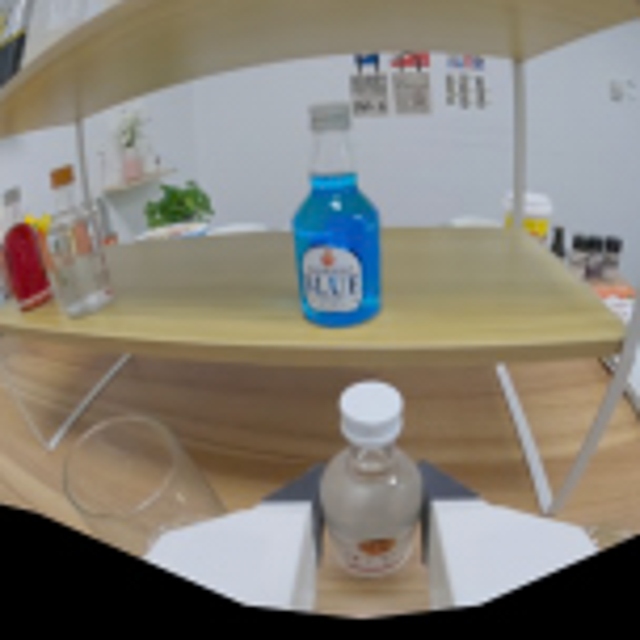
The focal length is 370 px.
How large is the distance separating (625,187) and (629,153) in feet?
0.713

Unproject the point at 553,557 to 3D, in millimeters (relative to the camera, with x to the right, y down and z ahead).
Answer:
(50, 56, 57)

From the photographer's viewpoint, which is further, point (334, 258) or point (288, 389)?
point (288, 389)

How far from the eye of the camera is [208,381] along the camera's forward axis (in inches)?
15.97

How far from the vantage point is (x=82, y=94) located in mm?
208

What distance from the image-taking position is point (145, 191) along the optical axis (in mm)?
1520

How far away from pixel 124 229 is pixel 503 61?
2009 mm

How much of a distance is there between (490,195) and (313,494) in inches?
78.07

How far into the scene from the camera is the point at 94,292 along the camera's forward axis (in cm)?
20.7

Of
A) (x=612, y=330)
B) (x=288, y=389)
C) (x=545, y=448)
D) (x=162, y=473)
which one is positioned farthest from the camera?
(x=288, y=389)

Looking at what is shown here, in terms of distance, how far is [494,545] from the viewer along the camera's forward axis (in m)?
0.070

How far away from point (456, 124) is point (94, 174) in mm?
1702

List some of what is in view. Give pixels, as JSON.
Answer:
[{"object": "white cap", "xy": [372, 414]}, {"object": "red container", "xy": [27, 263]}, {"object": "empty clear glass", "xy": [128, 469]}, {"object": "clear glass jar", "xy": [82, 258]}]

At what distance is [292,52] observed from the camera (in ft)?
0.756

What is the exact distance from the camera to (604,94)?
4.196 ft

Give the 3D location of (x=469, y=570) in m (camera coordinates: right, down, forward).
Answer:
(0.031, 0.057, 0.062)

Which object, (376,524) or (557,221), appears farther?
(557,221)

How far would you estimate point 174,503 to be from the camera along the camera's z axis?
0.123 metres
